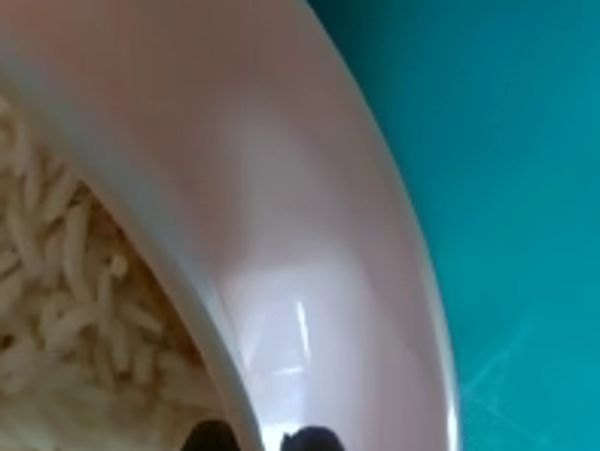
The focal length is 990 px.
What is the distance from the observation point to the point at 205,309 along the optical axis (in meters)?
0.11

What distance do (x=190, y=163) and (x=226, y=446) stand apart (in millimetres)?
34

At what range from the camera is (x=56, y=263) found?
4.24 inches

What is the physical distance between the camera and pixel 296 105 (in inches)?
4.25

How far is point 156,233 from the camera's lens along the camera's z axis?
0.346 ft

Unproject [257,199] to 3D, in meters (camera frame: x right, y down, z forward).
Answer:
(-0.005, -0.003, 0.110)

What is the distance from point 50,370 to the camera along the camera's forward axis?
0.361 ft

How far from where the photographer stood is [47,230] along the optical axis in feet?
0.35

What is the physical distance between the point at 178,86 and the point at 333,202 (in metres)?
0.02

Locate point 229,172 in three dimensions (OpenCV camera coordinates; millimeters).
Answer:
(-8, -6, 109)

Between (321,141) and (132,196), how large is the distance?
0.02 m

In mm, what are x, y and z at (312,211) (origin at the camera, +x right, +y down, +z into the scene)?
(1, -2, 111)

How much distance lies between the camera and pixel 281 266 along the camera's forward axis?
112 millimetres

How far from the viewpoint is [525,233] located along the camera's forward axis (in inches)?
4.75

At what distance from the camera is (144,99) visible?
106 mm
